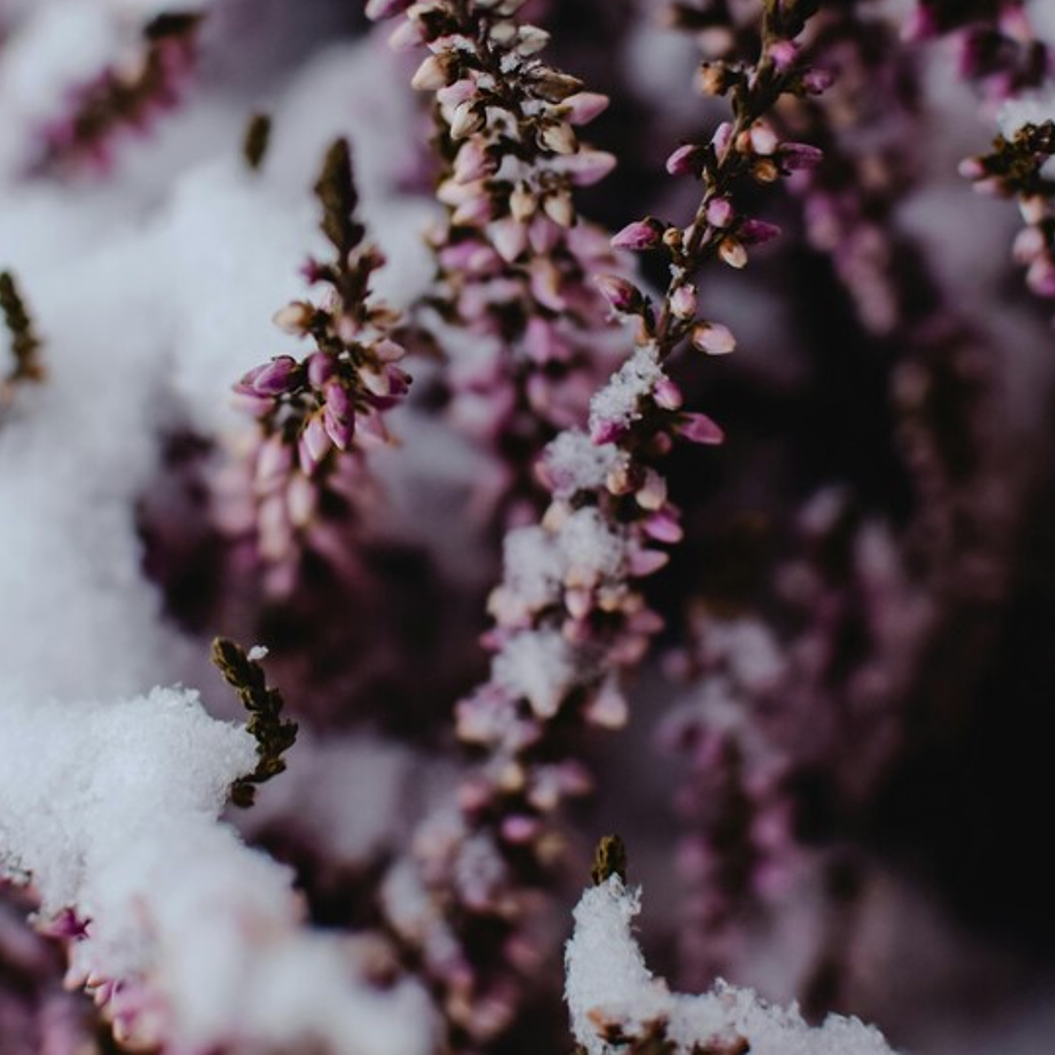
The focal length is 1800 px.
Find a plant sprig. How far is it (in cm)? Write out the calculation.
Position in the image: (259, 718)
Opposite edges: (240, 646), (255, 801)
Size in pixels = √((255 − 240)² + (801 − 646)²) = 156 px
Actual size ≈ 1.2 cm
Distance from the camera = focal length × actual size ÷ size in pixels = 1800 × 1.2 ÷ 156 = 13.8 cm
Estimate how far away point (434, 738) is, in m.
0.190
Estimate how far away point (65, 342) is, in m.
0.182
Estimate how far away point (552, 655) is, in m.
0.158
